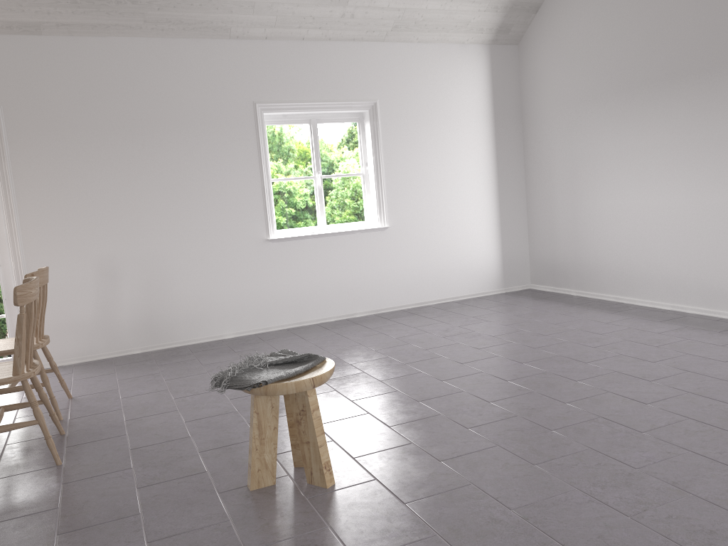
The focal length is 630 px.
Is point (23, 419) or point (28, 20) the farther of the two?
point (28, 20)

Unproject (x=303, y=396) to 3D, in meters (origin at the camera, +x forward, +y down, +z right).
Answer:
(2.57, 0.50, -0.24)

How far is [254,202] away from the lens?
5738 mm

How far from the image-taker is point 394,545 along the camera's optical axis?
83.1 inches

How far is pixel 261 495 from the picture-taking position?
8.40ft

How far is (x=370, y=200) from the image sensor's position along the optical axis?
20.9 ft

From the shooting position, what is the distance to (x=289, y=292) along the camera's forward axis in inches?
234

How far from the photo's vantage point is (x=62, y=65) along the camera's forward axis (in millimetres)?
5037

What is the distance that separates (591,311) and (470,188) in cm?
185

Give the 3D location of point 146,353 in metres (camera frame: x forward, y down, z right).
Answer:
(5.38, 0.69, -1.85)

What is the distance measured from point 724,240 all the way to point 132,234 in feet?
15.6

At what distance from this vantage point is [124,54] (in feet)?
17.1

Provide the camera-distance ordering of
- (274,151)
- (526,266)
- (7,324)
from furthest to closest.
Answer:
(526,266)
(274,151)
(7,324)

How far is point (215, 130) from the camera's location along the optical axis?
219 inches

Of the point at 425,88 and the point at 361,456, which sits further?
the point at 425,88

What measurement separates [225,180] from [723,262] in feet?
13.6

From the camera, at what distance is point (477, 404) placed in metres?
3.41

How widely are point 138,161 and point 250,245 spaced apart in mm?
1187

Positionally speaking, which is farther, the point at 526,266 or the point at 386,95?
the point at 526,266

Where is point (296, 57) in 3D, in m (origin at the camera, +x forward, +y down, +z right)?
(5.79, -1.97, -0.62)

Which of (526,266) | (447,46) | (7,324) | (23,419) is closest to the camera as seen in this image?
(23,419)

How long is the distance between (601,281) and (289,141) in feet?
10.8

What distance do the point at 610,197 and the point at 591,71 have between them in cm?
119
